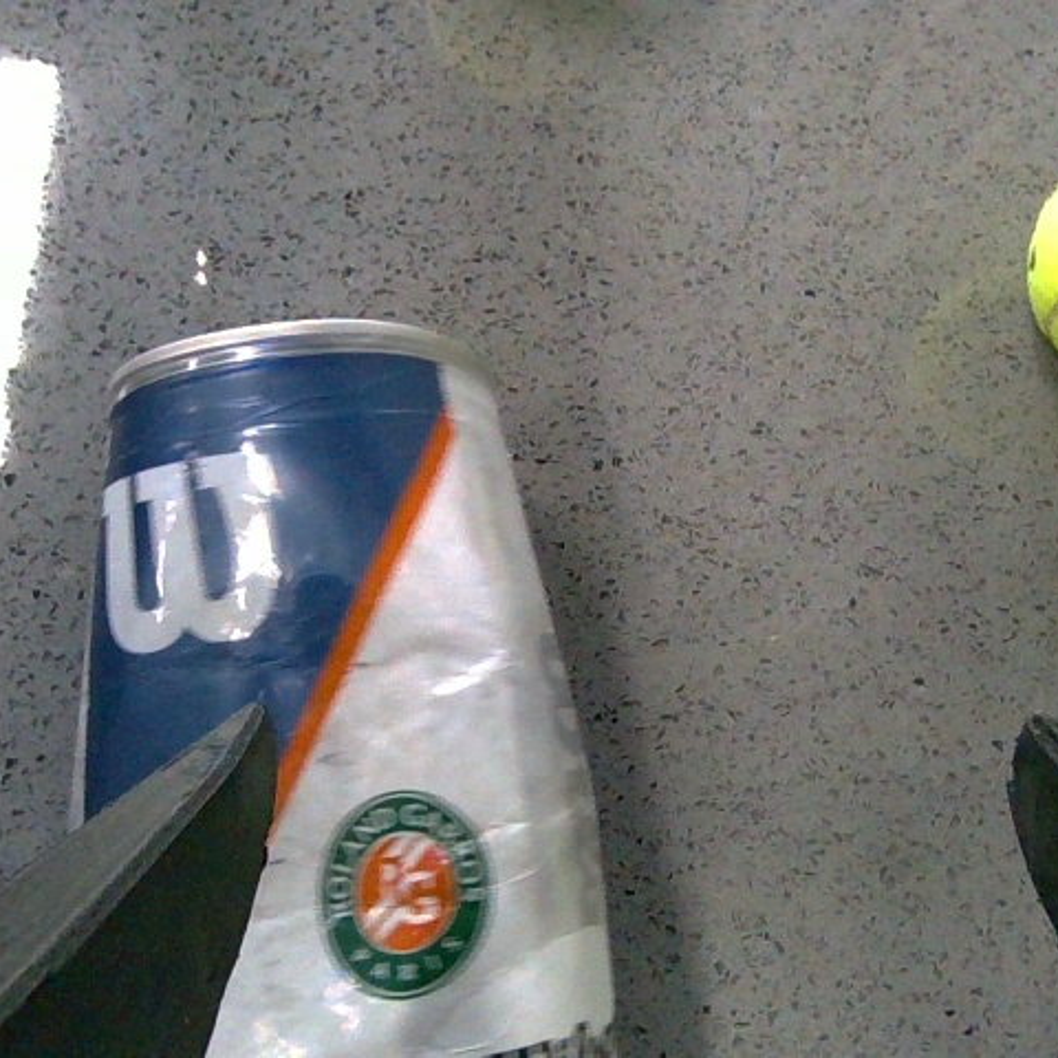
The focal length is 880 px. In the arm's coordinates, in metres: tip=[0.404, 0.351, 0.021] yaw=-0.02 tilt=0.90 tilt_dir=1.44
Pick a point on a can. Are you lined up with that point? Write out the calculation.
Can: pixel (318, 556)
Spot straight below the gripper: (561, 779)
Error right in the picture ≈ -0.042 m
Error up in the picture ≈ 0.032 m
Picture right, in the arm's axes = (cos(yaw), sin(yaw)) = (cos(-0.02), sin(-0.02)) = (1.000, -0.020)
Picture up, in the arm's axes = (-sin(yaw), cos(yaw)) = (0.020, 1.000)
Move = error right × picture right + error up × picture up = -0.042 × (1.000, -0.020) + 0.032 × (0.020, 1.000) = (-0.041, 0.033) m
Goal = tip + move = (0.404, 0.351) + (-0.041, 0.033) = (0.363, 0.384) m
Distance to move = √((-0.041)² + 0.033²) = 0.053 m
Lined up (within 0.02 m)? 0.053 ≥ 0.02, so no
